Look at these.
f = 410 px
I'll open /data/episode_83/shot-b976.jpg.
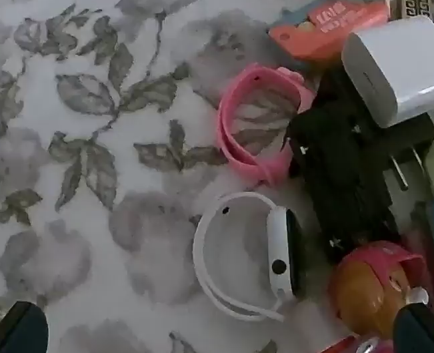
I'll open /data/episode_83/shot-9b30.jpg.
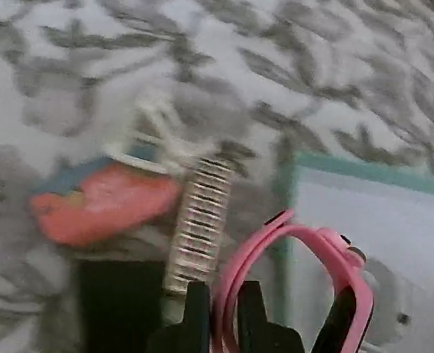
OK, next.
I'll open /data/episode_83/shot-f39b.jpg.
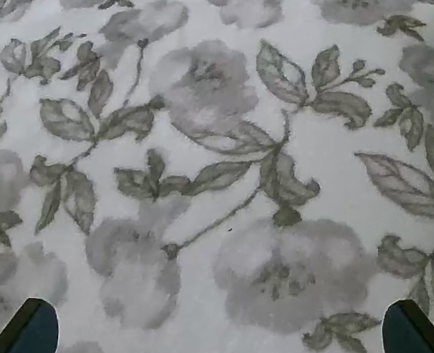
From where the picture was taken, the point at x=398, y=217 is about 19.6 cm away.
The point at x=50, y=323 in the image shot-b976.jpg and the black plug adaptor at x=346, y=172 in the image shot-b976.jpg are 16.9 cm apart.
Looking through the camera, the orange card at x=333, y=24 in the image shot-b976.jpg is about 20.8 cm away.
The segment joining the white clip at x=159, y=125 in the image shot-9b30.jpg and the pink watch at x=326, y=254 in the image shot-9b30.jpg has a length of 13.3 cm.
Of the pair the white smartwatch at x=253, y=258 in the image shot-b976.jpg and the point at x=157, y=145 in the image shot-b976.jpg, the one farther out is the point at x=157, y=145 in the image shot-b976.jpg.
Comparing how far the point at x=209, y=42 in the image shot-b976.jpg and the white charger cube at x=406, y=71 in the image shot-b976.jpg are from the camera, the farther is the point at x=209, y=42 in the image shot-b976.jpg.
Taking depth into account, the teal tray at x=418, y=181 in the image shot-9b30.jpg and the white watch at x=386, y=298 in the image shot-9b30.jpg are 8.6 cm apart.
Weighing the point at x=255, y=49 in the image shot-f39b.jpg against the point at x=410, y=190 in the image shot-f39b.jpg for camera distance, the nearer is the point at x=410, y=190 in the image shot-f39b.jpg.
